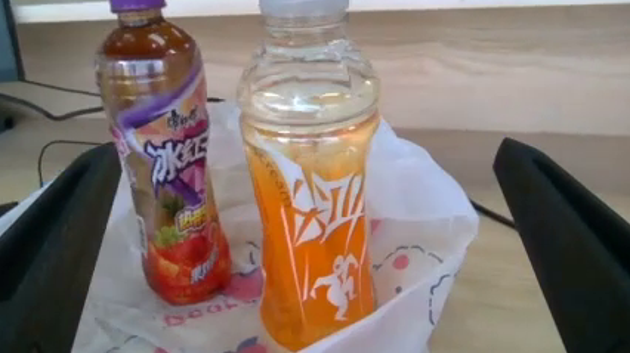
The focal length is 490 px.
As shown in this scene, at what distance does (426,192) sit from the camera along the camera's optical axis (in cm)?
31.9

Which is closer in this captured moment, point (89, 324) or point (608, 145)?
point (89, 324)

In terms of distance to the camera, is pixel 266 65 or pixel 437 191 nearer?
pixel 266 65

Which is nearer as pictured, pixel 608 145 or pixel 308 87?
pixel 308 87

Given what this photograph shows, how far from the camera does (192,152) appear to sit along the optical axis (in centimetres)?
29.1

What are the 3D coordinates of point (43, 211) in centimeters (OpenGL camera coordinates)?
(-5.3, -0.7, -9.1)

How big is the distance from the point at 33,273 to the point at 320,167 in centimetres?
15.2

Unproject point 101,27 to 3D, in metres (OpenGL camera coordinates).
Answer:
(-0.274, 0.191, -0.600)

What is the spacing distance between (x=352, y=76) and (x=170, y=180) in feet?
0.454

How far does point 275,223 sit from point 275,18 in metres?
0.100

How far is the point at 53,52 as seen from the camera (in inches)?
24.74

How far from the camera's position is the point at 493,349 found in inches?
11.87

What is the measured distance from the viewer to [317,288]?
0.849ft

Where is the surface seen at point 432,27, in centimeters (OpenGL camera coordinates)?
(12.5, 16.1, -53.3)

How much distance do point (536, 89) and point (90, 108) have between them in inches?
22.45

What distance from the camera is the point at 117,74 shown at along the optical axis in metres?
0.261

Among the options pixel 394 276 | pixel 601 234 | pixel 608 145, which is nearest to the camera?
pixel 601 234

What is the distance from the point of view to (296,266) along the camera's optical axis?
0.255 meters

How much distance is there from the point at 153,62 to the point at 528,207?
0.705ft

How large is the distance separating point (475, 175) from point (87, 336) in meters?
0.370

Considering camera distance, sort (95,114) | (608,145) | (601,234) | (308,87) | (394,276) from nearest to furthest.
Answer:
(601,234)
(308,87)
(394,276)
(608,145)
(95,114)

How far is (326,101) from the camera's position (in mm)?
208

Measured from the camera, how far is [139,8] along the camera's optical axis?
0.258 metres
